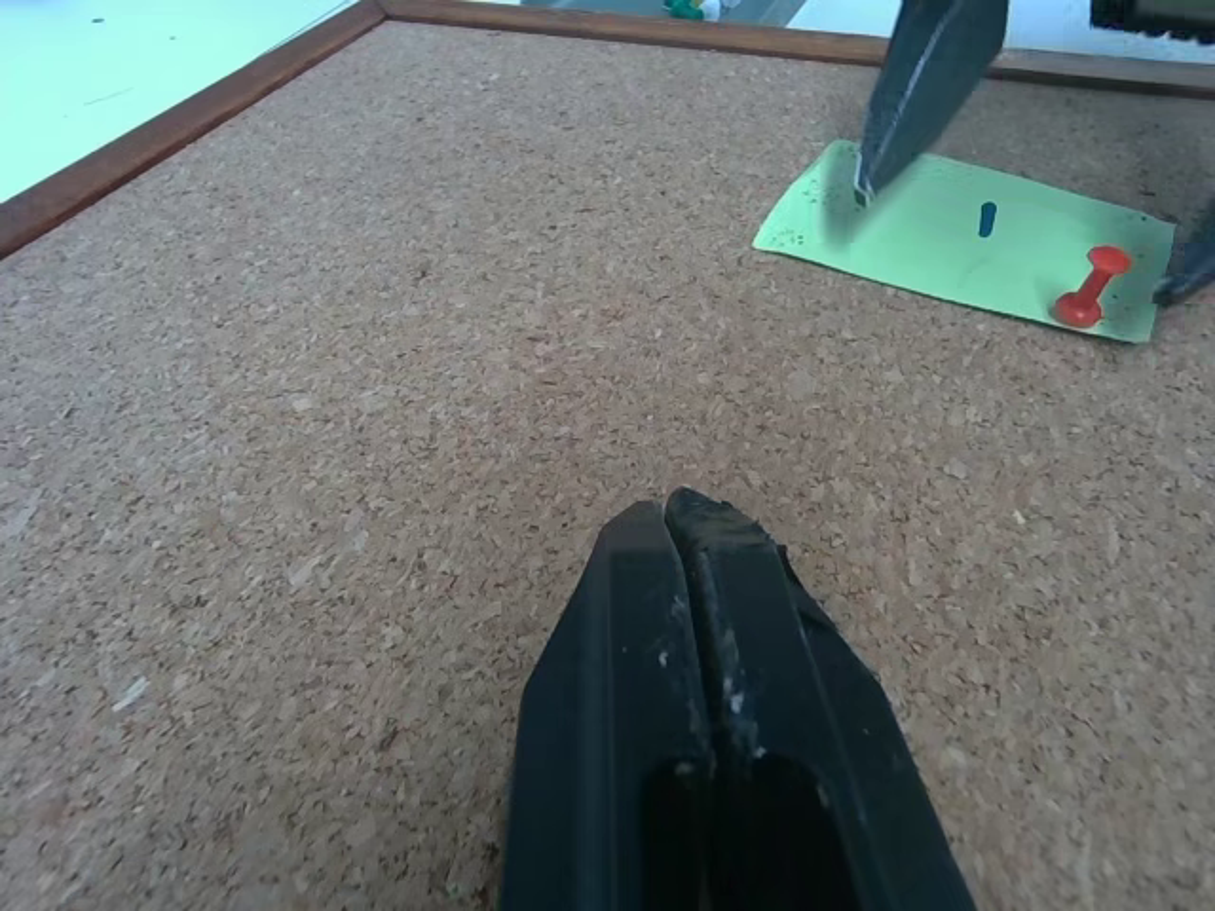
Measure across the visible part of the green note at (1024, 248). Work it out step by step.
Physical span ≈ 7.5 cm
Opposite edges: (789, 190), (1157, 282)
Span in pixels = √((1157 − 789)² + (282 − 190)²) = 379 px
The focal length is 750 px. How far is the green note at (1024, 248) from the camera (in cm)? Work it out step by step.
Distance = focal length × physical span ÷ span in pixels = 750 × 7.5 ÷ 379 = 14.8 cm
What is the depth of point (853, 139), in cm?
18.7
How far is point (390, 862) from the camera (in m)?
0.082
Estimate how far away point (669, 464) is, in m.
0.117
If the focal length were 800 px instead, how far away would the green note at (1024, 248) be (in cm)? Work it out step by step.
Distance = focal length × physical span ÷ span in pixels = 800 × 7.5 ÷ 379 = 15.8 cm
